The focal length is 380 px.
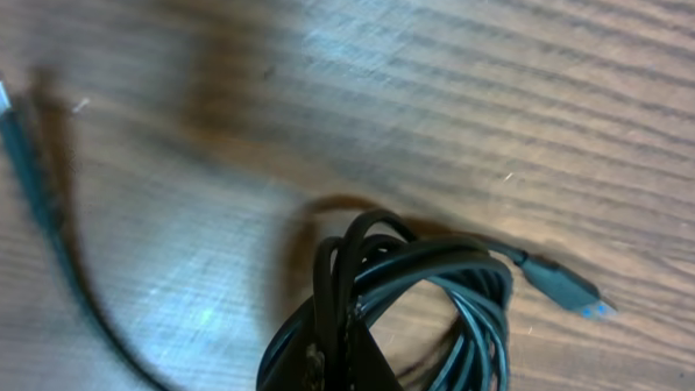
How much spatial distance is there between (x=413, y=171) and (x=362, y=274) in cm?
3.8

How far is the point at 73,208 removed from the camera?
0.359 feet

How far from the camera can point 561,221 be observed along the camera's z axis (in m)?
0.15

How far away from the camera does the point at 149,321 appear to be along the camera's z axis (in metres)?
0.13

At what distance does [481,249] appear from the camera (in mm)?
143

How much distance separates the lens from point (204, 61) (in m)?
0.10

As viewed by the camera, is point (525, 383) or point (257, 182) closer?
point (257, 182)

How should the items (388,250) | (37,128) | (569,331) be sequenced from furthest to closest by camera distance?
(569,331) > (388,250) > (37,128)

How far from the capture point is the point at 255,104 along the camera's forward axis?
11.1 cm

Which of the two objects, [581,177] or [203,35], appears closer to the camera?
[203,35]

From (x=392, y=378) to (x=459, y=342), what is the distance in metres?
0.11

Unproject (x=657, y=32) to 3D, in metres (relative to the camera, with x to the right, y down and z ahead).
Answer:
(0.105, -0.056, 0.130)

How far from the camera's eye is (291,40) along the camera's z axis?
107 millimetres

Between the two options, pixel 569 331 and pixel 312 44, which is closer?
pixel 312 44

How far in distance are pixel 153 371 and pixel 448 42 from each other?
0.15 m

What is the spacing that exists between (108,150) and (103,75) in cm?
2.1

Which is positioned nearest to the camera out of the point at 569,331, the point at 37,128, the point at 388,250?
the point at 37,128

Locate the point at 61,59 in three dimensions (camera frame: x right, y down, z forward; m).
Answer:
(-0.075, -0.035, 0.097)

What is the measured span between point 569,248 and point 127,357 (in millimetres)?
174

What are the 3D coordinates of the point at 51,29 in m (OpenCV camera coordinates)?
(-0.075, -0.042, 0.094)

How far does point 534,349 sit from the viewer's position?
17.2 cm

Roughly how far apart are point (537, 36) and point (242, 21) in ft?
0.30

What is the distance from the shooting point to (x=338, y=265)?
11.2cm
